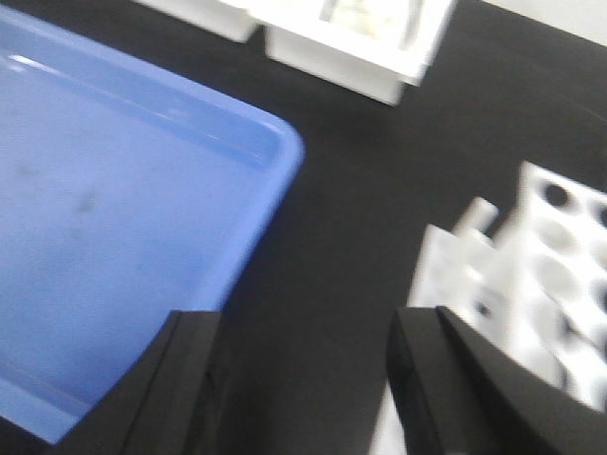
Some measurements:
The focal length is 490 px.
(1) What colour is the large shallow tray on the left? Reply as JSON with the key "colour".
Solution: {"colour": "blue"}
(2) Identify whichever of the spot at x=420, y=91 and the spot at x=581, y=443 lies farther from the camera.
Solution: spot at x=420, y=91
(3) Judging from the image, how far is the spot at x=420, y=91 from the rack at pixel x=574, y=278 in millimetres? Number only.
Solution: 288
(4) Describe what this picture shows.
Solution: A blurry view from above shows two dark gripper fingers over a black surface, with a tray on the left and white objects at the top and right.
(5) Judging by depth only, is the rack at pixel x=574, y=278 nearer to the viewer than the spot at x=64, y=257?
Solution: Yes.
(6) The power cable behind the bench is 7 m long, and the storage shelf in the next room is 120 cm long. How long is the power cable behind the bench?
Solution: The power cable behind the bench is 7 m long.
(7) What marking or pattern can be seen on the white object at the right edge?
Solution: It has rows of round holes in it.
